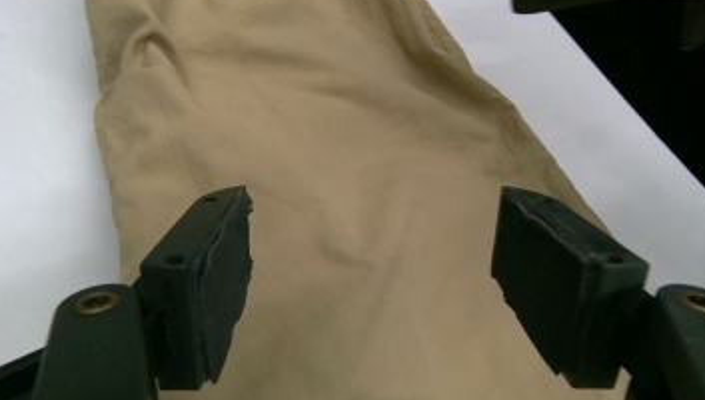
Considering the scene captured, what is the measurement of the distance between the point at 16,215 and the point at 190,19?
0.406 feet

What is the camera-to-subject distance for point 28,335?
6.03 inches

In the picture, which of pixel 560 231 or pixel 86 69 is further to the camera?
pixel 86 69

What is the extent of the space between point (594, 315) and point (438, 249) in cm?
15.1

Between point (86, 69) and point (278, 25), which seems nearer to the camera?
point (86, 69)

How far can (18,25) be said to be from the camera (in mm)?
215

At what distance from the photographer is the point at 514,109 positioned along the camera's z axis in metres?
0.274

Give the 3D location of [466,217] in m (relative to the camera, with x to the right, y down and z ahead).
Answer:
(0.063, 0.009, 0.240)

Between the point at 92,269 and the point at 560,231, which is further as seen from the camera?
the point at 92,269

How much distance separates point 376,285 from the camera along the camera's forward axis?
20.5cm

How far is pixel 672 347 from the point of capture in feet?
0.199

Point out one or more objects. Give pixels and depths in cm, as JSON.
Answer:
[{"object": "shorts", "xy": [360, 203], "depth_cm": 22.4}]

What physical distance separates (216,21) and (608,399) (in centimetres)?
27.7

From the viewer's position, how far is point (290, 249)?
200 mm

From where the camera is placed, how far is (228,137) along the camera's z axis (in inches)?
8.05

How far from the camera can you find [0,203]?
0.172 meters

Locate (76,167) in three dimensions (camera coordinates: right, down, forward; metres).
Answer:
(-0.123, -0.015, 0.191)

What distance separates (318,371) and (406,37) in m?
0.212
